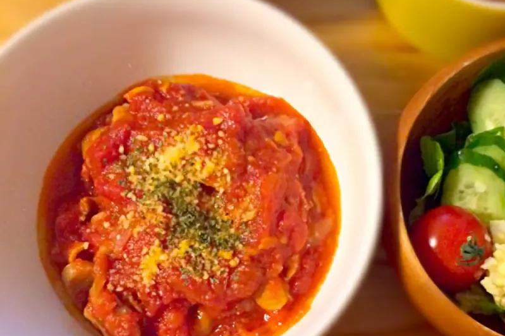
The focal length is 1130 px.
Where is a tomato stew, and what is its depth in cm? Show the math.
Position in the image: (190, 219)
Endpoints: (49, 272), (331, 165)
Size in the image = √((331 − 49)² + (272 − 165)²) = 302 px
Real size ≈ 10.9 cm
Distance = focal length × real size ÷ size in the image = 1130 × 10.9 ÷ 302 = 40.8 cm
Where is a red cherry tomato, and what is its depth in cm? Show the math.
Position in the image: (451, 246)
Endpoints: (433, 209), (470, 285)
Size in the image = √((470 − 433)² + (285 − 209)²) = 85 px
Real size ≈ 2.9 cm
Distance = focal length × real size ÷ size in the image = 1130 × 2.9 ÷ 85 = 38.6 cm
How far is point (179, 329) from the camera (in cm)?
40.3
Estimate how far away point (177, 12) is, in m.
0.41
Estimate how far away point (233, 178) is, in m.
0.41
